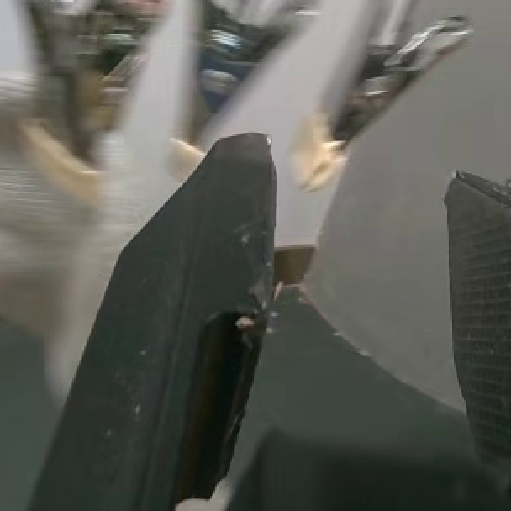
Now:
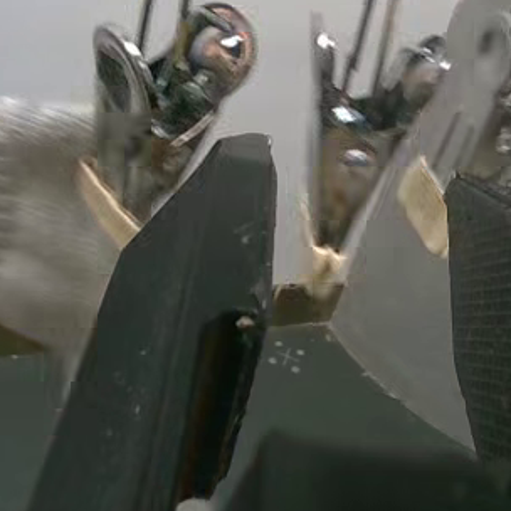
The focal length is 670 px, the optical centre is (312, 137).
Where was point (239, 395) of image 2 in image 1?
on the gripper
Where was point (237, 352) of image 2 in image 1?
on the gripper
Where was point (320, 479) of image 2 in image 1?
on the gripper
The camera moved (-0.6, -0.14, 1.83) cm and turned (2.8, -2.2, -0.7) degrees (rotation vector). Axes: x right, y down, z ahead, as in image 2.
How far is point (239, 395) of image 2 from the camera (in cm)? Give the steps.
Same point in image 1: it moves with the camera, so can't triangulate
Depth by eye ≈ 6.7 cm
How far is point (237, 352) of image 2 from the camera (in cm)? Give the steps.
Same point in image 1: it moves with the camera, so can't triangulate
Depth by eye ≈ 6.5 cm
